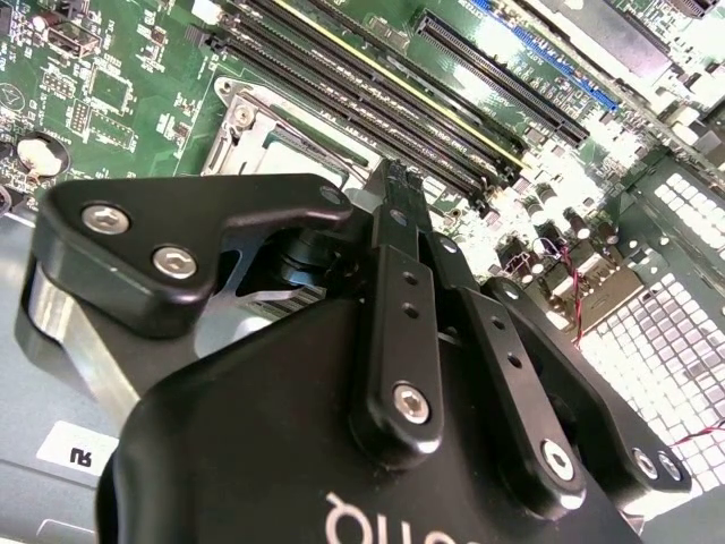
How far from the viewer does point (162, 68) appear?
0.199 metres

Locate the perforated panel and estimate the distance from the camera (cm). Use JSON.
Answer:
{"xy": [667, 294], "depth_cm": 20.4}

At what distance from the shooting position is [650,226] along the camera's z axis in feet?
0.718

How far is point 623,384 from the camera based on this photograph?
203 millimetres

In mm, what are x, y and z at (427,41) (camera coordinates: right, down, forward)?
(28, -96, 188)

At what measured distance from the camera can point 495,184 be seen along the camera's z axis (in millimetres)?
214

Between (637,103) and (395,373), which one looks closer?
(395,373)

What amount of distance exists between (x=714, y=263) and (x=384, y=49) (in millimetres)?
154

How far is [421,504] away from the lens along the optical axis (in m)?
0.063

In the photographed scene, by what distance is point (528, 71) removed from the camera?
0.194 meters

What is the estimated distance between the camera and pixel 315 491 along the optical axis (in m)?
0.058

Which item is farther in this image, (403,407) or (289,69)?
(289,69)

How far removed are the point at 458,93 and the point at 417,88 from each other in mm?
18

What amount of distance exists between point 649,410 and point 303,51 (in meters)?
0.210

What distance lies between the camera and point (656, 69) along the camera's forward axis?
12.6cm

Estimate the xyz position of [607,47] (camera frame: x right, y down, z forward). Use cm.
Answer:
(6.9, -6.2, 12.3)

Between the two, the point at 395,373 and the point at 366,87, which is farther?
the point at 366,87
